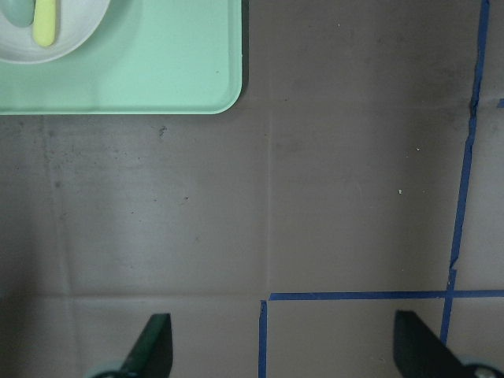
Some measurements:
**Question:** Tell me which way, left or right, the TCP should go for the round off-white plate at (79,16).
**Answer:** left

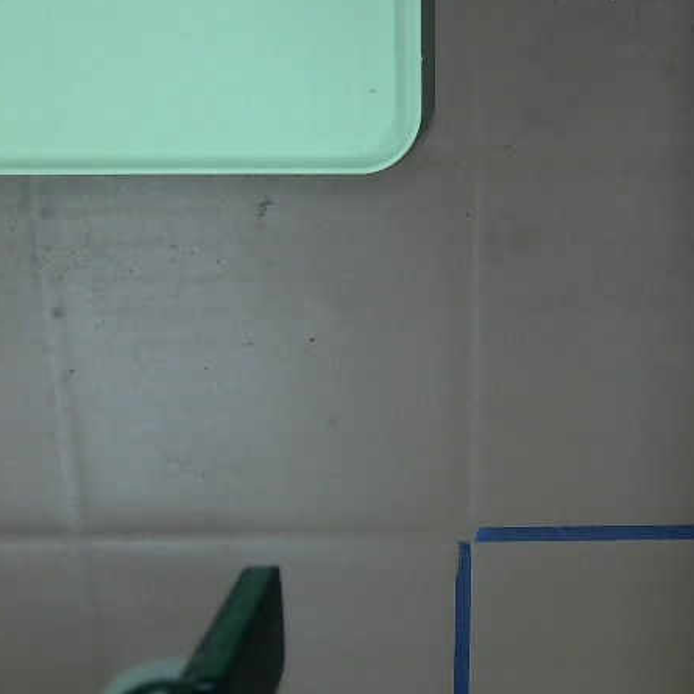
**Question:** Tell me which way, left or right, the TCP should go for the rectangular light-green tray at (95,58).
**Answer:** left

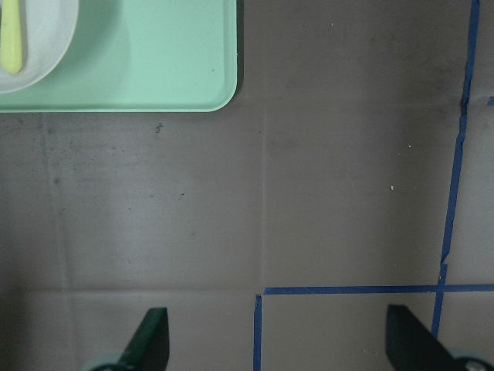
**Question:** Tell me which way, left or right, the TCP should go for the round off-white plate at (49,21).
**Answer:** left

